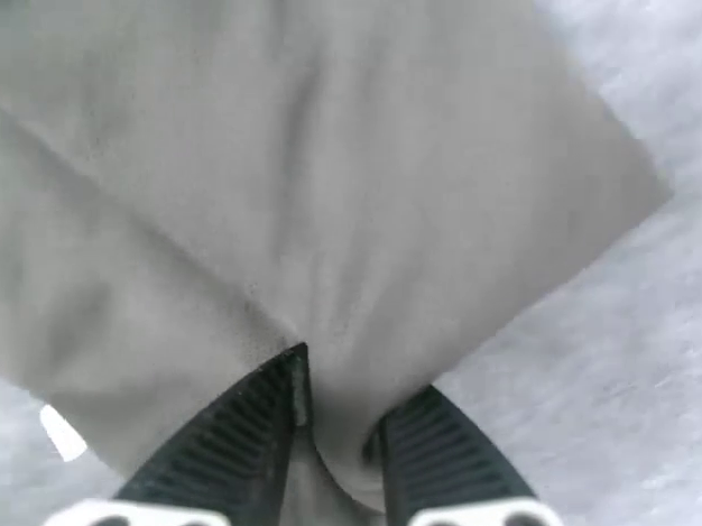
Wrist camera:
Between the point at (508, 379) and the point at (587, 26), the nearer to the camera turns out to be the point at (587, 26).
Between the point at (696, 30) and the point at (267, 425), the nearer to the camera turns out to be the point at (267, 425).
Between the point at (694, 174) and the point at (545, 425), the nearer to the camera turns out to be the point at (694, 174).
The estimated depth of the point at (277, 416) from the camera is 10.2 cm.
